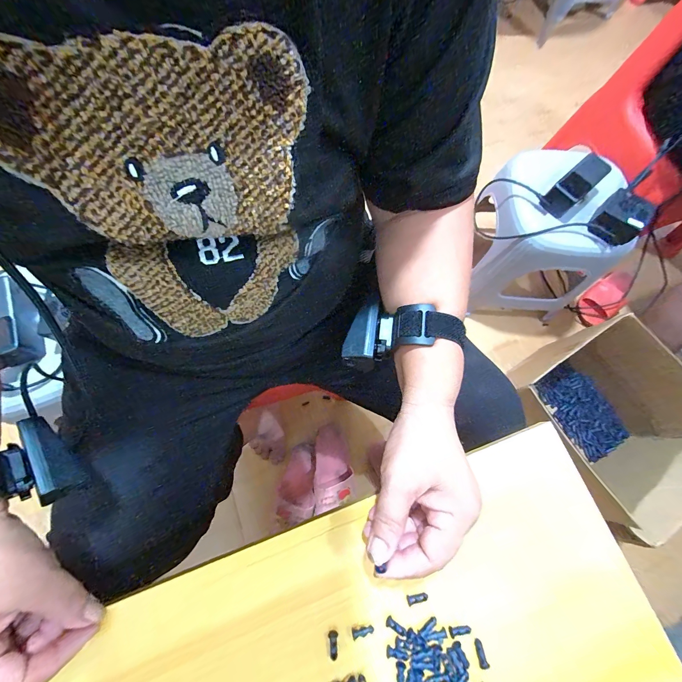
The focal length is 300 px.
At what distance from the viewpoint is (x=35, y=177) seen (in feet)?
0.446

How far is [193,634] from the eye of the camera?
22.8cm

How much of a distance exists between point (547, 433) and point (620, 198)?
563 millimetres

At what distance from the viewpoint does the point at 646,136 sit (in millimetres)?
683

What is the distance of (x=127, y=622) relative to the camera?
8.98 inches

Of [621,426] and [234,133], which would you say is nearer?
[234,133]

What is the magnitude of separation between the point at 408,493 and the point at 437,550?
0.040 metres

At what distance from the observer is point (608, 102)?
812 mm

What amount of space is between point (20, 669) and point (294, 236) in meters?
0.324

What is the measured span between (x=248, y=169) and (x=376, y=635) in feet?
1.085

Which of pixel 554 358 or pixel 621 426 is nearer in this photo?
pixel 621 426

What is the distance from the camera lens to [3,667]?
18.2 cm

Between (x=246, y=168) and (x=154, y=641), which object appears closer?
(x=246, y=168)

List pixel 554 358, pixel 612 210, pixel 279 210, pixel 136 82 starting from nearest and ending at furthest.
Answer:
pixel 136 82, pixel 279 210, pixel 612 210, pixel 554 358

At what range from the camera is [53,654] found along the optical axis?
0.657 feet

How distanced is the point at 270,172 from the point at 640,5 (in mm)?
2315

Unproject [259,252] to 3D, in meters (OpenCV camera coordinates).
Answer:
(-0.057, -0.061, 0.211)

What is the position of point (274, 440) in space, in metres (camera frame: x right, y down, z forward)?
(-0.156, 0.232, 0.709)

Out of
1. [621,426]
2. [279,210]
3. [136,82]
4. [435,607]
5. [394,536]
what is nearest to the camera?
[136,82]

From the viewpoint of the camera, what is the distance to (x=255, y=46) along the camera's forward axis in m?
0.139

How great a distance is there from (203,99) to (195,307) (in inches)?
4.87

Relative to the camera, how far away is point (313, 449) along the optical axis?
71.7cm

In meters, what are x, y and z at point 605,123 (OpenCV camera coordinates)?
(0.710, -0.585, 0.817)
